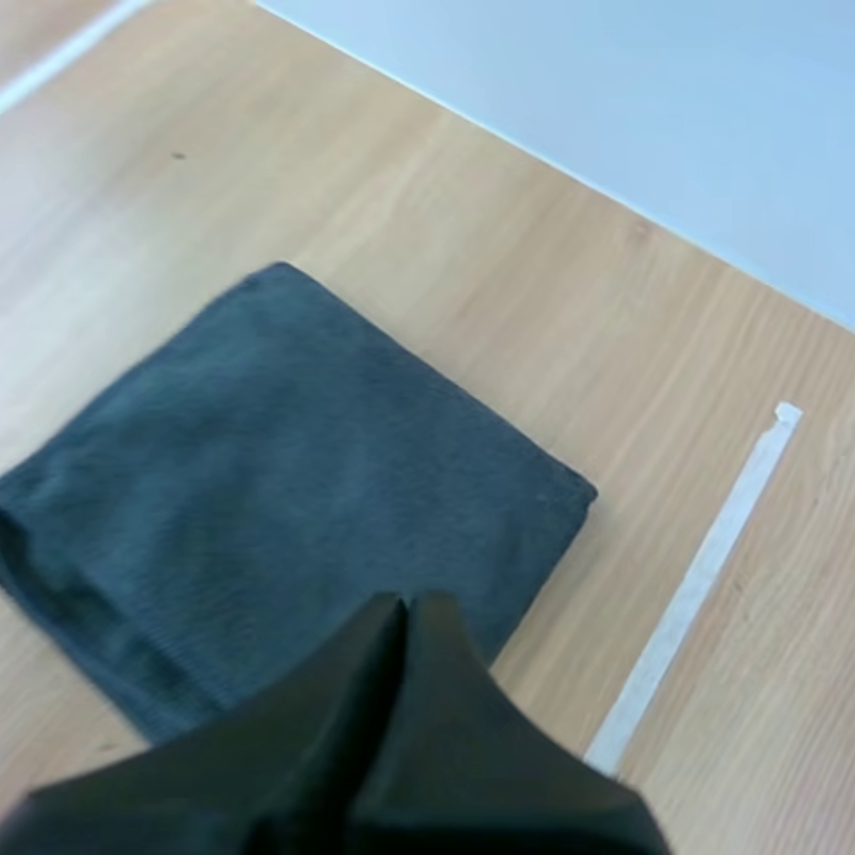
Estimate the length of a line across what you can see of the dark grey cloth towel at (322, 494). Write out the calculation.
Physical size ~ 17.8 cm
Edge pixels: (111, 697), (444, 378)
Size in pixels = sqrt((444 - 111)**2 + (697 - 378)**2) = 461 px
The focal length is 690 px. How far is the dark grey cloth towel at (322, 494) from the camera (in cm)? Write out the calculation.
Depth = focal length * physical size / size in pixels = 690 * 17.8 / 461 = 26.6 cm
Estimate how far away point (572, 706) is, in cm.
27.7
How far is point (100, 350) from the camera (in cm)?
32.5
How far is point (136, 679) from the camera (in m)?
0.248
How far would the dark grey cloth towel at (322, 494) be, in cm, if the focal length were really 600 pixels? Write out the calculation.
Depth = focal length * physical size / size in pixels = 600 * 17.8 / 461 = 23.2 cm
